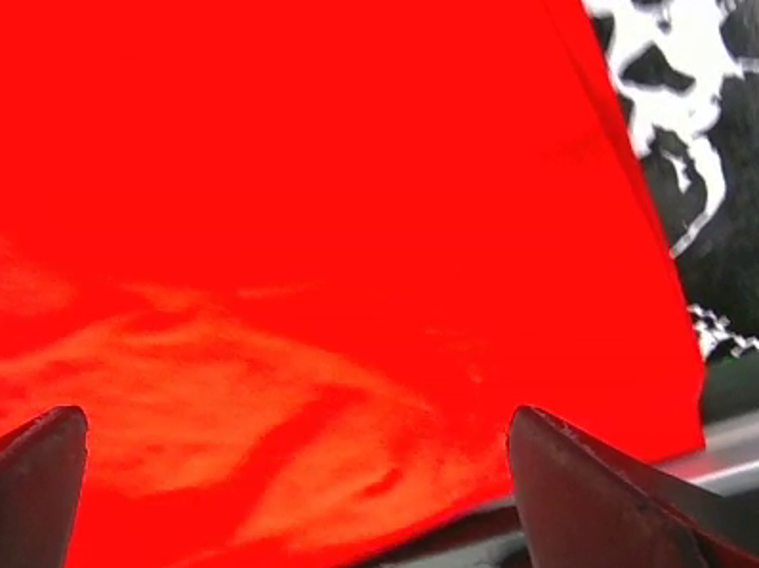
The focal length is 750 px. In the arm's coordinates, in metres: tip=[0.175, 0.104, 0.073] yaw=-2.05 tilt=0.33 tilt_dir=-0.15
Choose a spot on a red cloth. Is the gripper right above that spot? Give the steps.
Red cloth: at (229, 159)
Going straight down, the gripper lands at: (323, 273)
Gap right in the image ~ -0.024 m
Gap up in the image ~ 0.031 m
Image right, in the arm's axes = (cos(yaw), sin(yaw)) = (cos(-2.05), sin(-2.05)) = (-0.461, -0.887)
Image up, in the arm's axes = (-sin(yaw), cos(yaw)) = (0.887, -0.461)
Move = gap right * image right + gap up * image up = -0.024 * (-0.461, -0.887) + 0.031 * (0.887, -0.461) = (0.039, 0.007) m
Goal = tip + move = (0.175, 0.104) + (0.039, 0.007) = (0.214, 0.111) m
Length of the move = sqrt(0.039**2 + 0.007**2) = 0.040 m
Lined up (within 0.02 m)? 0.040 >= 0.02, so no
